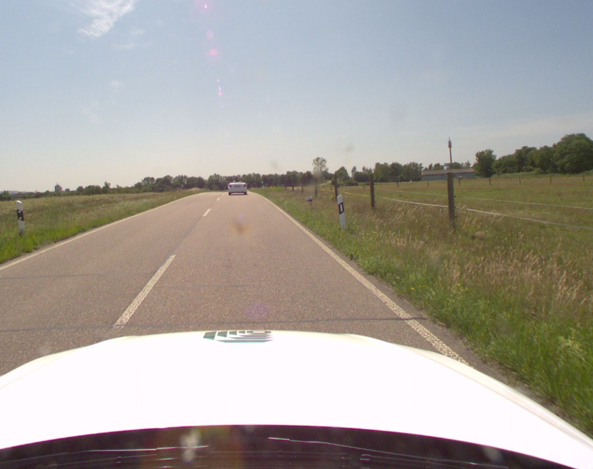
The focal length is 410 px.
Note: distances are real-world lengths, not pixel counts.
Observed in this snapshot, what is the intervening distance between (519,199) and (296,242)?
1076 centimetres

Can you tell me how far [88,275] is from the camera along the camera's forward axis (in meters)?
6.22

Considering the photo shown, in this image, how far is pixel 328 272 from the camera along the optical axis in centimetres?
658

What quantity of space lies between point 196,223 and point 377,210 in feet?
18.9

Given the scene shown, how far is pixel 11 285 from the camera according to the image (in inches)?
223

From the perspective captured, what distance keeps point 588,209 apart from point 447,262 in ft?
26.7

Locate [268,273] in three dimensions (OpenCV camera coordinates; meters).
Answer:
(-0.48, 0.58, 6.54)

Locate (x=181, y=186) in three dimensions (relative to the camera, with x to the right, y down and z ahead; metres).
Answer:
(-11.63, -4.68, 40.14)

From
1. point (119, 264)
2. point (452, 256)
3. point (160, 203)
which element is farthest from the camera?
point (160, 203)

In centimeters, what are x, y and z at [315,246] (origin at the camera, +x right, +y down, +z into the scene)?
(33, 21, 890)

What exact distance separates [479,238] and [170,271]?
18.3 feet

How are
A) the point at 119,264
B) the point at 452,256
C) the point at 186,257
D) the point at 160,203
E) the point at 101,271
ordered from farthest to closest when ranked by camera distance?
the point at 160,203, the point at 186,257, the point at 119,264, the point at 101,271, the point at 452,256

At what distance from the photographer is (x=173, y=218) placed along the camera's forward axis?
14.7 metres

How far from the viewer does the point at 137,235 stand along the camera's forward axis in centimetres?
1046

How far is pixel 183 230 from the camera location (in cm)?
1140

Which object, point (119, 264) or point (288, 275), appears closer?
point (288, 275)

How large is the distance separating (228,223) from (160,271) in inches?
264

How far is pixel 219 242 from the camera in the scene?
30.3 feet

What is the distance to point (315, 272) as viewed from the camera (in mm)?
6656

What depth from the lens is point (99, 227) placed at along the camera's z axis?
12.2 meters

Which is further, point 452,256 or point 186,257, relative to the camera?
point 186,257

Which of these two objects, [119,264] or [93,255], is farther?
[93,255]

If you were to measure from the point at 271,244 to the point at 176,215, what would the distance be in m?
7.97
